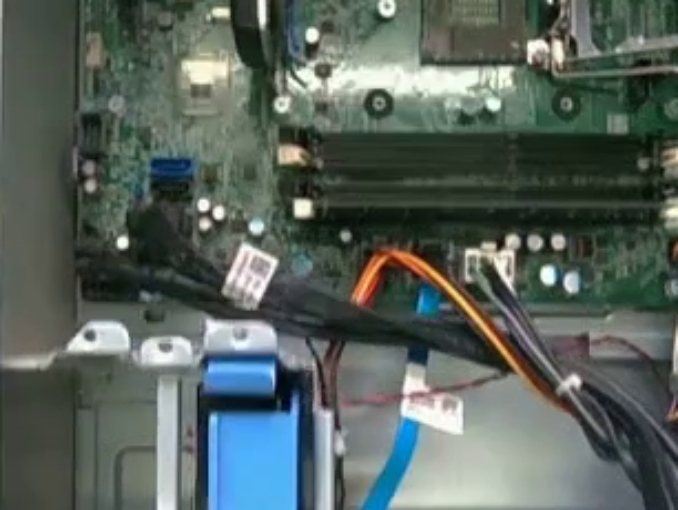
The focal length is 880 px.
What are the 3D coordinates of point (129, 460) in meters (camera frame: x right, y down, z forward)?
(-0.087, 0.085, 0.357)

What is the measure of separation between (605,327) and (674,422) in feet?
0.154

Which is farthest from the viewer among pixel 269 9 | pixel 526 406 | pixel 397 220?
pixel 526 406

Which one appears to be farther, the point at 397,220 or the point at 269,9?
the point at 397,220

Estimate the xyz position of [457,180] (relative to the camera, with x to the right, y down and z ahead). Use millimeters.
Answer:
(46, -28, 348)

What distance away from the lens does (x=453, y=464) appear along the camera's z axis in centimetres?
36.4

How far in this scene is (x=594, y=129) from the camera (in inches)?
14.18

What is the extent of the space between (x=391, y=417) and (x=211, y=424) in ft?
0.544

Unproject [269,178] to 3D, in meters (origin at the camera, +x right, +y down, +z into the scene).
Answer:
(-0.028, -0.030, 0.354)

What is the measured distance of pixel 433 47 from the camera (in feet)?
1.180

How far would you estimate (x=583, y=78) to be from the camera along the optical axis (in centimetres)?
36.1

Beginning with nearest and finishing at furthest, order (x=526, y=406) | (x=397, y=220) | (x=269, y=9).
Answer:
1. (x=269, y=9)
2. (x=397, y=220)
3. (x=526, y=406)

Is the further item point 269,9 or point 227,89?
point 227,89

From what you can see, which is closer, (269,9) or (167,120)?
(269,9)

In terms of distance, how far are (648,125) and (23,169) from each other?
0.240 m

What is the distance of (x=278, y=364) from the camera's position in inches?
8.30

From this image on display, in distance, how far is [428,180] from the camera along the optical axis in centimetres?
34.9

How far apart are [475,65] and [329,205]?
0.280ft

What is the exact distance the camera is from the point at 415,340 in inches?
11.73

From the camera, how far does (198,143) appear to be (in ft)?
1.164

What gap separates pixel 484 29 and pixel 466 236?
3.30 inches

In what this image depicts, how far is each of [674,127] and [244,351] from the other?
0.230 meters

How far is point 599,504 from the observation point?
0.364 m
